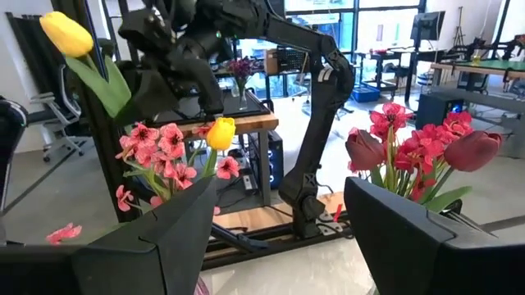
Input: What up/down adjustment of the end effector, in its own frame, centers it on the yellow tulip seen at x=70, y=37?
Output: up 0.064 metres
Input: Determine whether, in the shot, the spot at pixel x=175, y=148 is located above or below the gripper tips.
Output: above
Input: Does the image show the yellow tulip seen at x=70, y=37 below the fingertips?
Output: no
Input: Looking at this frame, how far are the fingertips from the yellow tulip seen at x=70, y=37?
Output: approximately 0.290 metres
